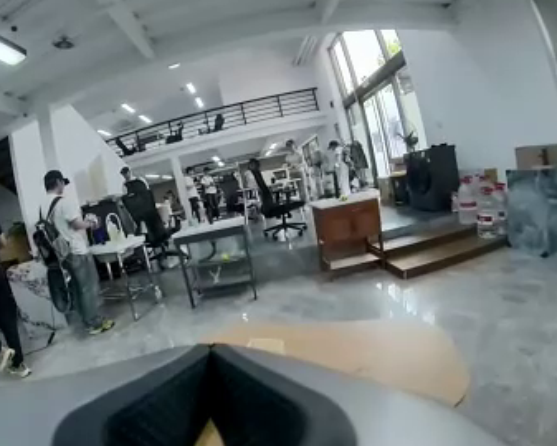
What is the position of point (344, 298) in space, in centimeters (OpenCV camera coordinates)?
(60.0, 66.0, 223.4)

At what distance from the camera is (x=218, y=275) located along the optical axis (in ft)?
8.399

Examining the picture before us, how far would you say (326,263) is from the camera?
9.018 feet

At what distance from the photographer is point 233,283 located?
248.1 centimetres

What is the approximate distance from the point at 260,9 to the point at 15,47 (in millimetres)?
2374

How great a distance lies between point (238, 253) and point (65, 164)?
2391 mm

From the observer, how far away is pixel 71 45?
1249mm

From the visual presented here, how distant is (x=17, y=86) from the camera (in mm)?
1641

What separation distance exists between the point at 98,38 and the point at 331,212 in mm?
2906

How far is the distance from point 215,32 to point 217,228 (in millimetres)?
2134

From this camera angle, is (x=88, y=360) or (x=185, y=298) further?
(x=185, y=298)

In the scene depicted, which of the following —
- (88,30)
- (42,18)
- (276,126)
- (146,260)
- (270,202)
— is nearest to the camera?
(42,18)

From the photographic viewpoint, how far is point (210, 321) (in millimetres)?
2090

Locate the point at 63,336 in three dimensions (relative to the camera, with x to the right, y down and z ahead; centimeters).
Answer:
(-212.1, 122.0, 181.8)

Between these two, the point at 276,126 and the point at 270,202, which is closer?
the point at 270,202

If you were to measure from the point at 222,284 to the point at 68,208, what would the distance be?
66.53 inches

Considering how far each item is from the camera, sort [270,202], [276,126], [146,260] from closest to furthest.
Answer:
[146,260]
[270,202]
[276,126]

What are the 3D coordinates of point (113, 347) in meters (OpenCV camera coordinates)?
(-1.346, 1.100, 1.687)

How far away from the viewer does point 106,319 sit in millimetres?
2138

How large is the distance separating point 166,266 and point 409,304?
2587 mm

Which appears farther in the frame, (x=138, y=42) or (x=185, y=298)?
(x=185, y=298)

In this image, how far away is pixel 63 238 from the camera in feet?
5.589

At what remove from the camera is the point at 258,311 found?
2.204 metres
